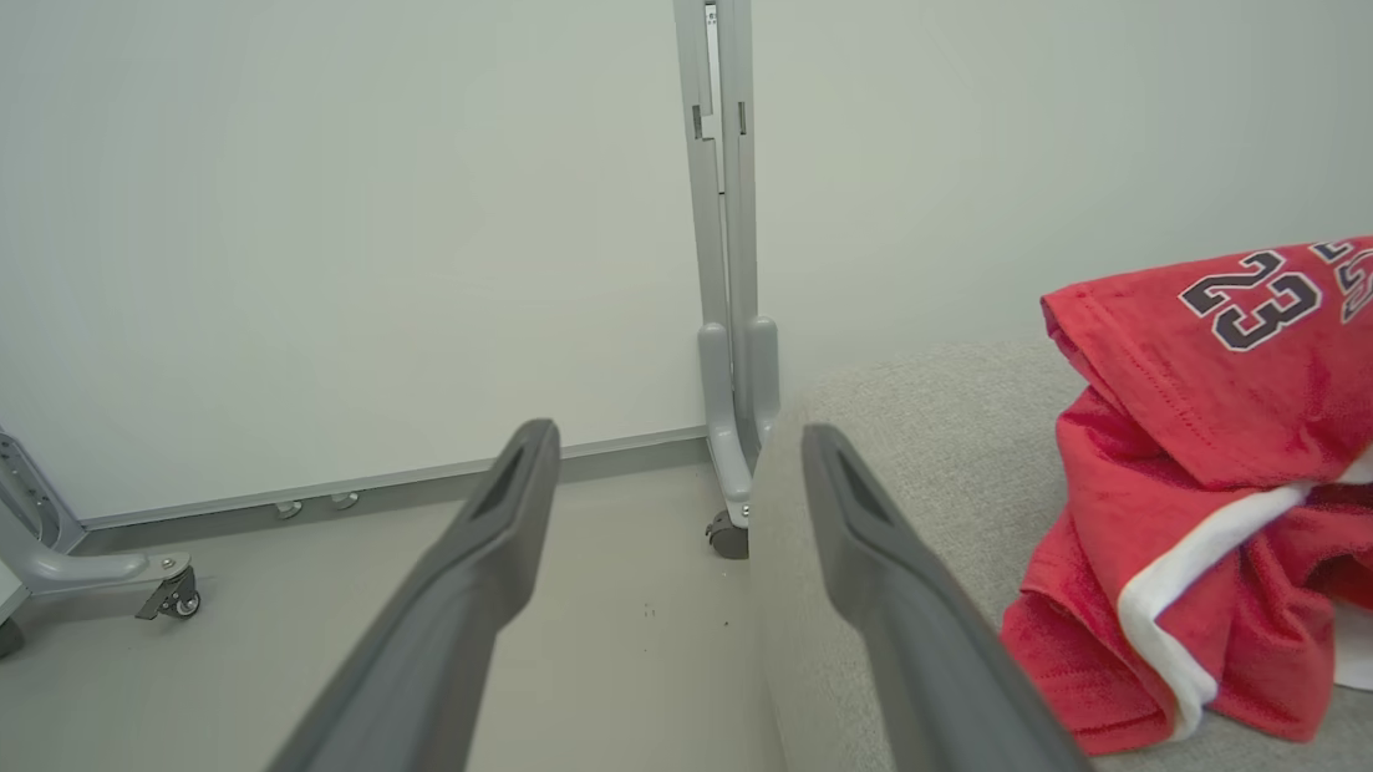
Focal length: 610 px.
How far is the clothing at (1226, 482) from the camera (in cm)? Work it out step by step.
Physical size ≈ 16.5 cm
Edge pixels: (1226, 255), (1226, 716)
Apparent size = 716 - 255 = 461 px
Distance = focal length × physical size / apparent size = 610 × 16.5 / 461 = 21.8 cm
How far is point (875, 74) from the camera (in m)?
0.666
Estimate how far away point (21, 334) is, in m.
0.723
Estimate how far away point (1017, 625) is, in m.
0.225
